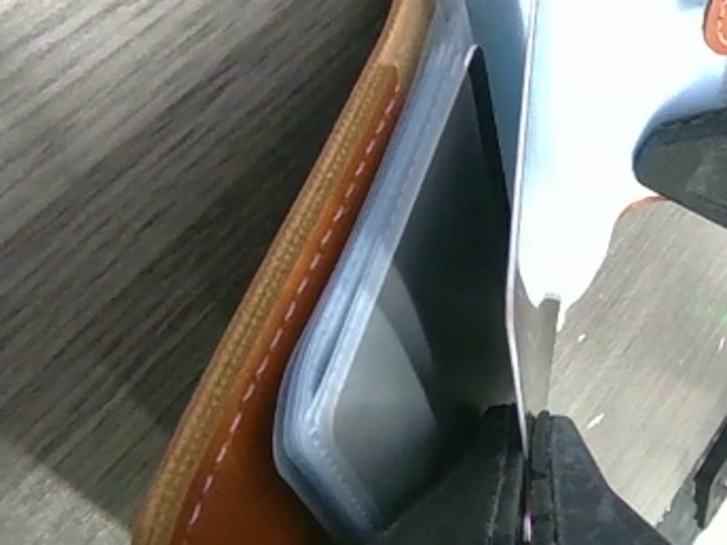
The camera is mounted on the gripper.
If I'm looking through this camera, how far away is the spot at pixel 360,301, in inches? 4.0in
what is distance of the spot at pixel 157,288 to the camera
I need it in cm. 11.2cm
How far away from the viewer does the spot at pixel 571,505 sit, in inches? 3.6in
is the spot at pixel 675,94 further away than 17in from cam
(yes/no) No
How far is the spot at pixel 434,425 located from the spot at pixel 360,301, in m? 0.027m
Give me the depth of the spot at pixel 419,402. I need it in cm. 11.6cm
